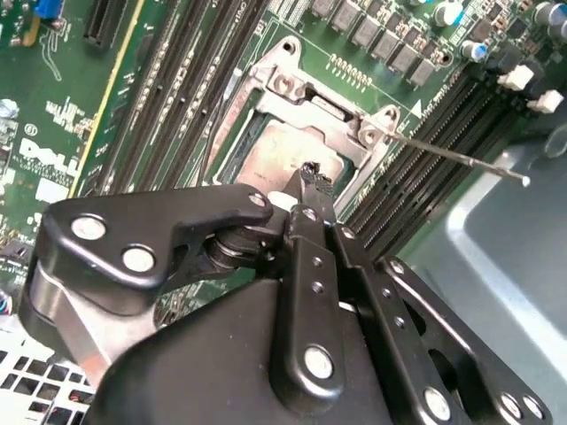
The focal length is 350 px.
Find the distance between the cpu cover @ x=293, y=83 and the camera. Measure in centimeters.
14.8 centimeters
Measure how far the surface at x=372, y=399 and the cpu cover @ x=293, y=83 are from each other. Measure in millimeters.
121 millimeters
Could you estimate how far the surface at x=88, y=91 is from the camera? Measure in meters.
0.149 meters
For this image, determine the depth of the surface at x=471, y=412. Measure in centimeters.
8.4 centimeters
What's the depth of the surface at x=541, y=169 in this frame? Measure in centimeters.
16.1 centimeters
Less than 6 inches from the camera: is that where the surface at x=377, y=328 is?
yes
